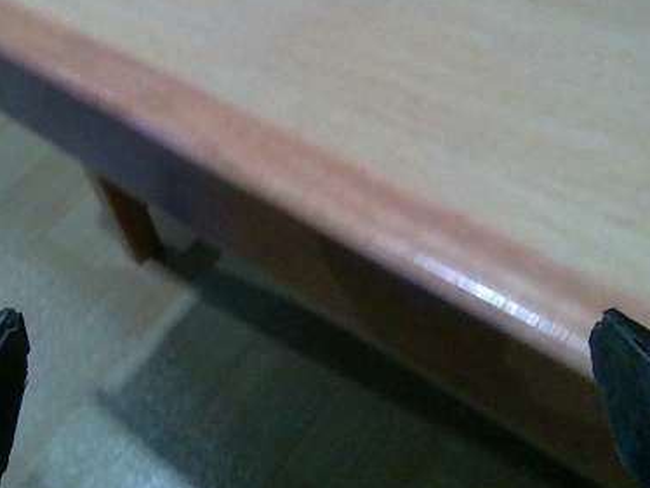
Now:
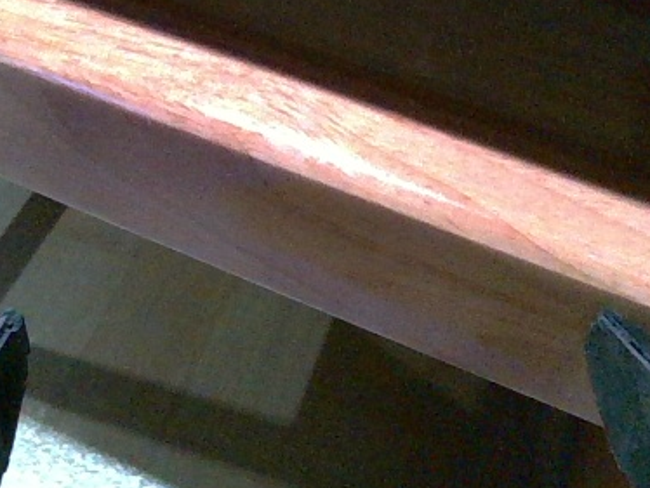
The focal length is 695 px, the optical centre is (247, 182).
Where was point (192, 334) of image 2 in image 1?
hidden
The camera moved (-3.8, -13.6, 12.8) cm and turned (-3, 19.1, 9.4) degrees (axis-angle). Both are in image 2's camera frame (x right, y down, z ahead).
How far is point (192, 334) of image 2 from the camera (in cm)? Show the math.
In image 1: hidden, so can't triangulate
Depth ≈ 79.5 cm
